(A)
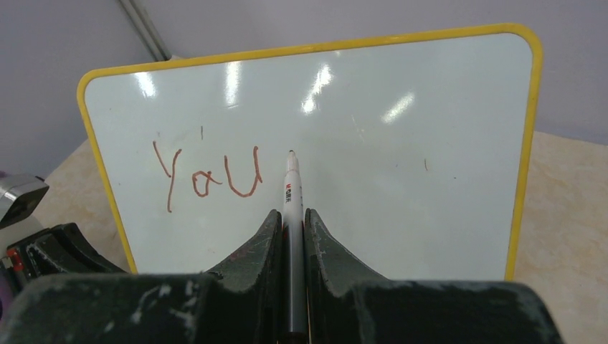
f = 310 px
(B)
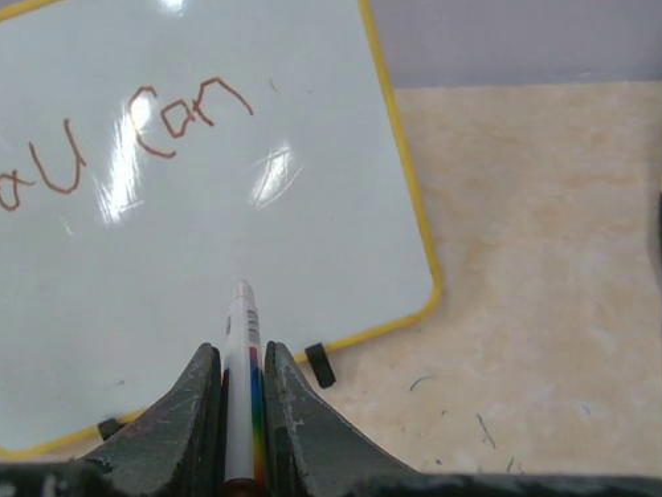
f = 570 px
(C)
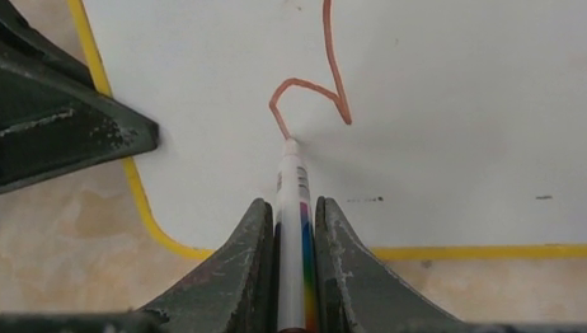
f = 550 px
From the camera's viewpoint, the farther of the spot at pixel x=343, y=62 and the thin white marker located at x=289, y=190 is the spot at pixel x=343, y=62.
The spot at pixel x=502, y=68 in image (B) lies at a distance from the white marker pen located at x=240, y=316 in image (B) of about 530 millimetres.
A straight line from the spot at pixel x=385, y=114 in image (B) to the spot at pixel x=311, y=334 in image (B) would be 158 millimetres long.
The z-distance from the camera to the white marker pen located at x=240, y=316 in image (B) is 170 millimetres.
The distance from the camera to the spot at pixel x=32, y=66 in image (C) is 224 millimetres.
